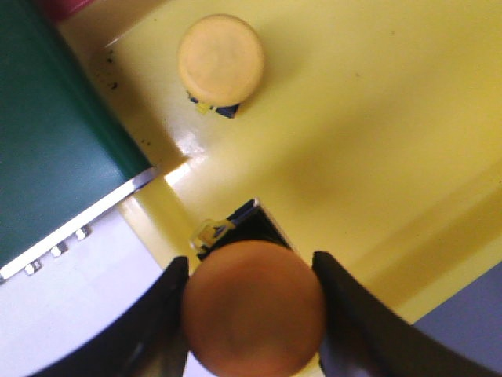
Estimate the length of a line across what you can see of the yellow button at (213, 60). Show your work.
Actual size: about 3.7 cm
Endpoints: (178, 60), (263, 60)
Size in pixels = 263 - 178 = 85 px
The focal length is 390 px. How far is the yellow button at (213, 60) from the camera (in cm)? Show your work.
Depth = focal length * actual size / size in pixels = 390 * 3.7 / 85 = 17.0 cm
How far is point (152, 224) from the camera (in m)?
0.22
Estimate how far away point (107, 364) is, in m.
0.06
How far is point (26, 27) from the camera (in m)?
0.17
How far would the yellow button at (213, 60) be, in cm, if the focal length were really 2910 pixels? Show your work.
Depth = focal length * actual size / size in pixels = 2910 * 3.7 / 85 = 126.7 cm
